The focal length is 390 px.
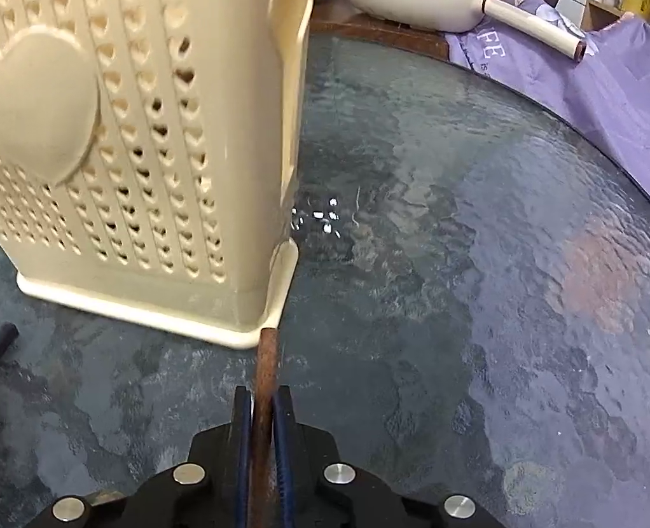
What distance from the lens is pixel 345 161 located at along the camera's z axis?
0.247 m

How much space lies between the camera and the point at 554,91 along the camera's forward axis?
506mm

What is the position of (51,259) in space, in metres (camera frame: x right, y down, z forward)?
(-0.109, -0.004, 0.130)

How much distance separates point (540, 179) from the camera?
270 millimetres

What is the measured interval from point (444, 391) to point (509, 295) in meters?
0.069

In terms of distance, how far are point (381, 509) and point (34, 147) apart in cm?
12.6

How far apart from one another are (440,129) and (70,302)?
28.8 centimetres

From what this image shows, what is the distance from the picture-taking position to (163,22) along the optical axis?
0.061 metres

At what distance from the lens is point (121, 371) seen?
5.21 inches

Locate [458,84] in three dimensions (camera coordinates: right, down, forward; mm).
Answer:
(159, -203, 397)

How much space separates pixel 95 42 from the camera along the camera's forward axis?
6.3cm

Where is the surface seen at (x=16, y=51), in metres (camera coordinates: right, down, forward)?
(-0.070, -0.055, 0.062)

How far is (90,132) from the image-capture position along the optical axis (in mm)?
81

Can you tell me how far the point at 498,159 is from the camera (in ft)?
0.917

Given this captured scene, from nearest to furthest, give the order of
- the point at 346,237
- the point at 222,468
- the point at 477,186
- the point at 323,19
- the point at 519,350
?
1. the point at 222,468
2. the point at 519,350
3. the point at 346,237
4. the point at 477,186
5. the point at 323,19

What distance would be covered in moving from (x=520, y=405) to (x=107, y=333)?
176 millimetres

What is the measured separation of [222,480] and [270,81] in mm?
87

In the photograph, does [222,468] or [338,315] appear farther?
[338,315]

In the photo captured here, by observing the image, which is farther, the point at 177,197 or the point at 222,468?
the point at 177,197

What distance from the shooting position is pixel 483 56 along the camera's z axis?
554 mm

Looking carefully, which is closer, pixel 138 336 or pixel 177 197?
pixel 177 197

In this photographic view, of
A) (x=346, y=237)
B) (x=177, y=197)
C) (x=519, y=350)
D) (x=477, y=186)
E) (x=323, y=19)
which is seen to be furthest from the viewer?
(x=323, y=19)

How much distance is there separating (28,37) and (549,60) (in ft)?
2.204
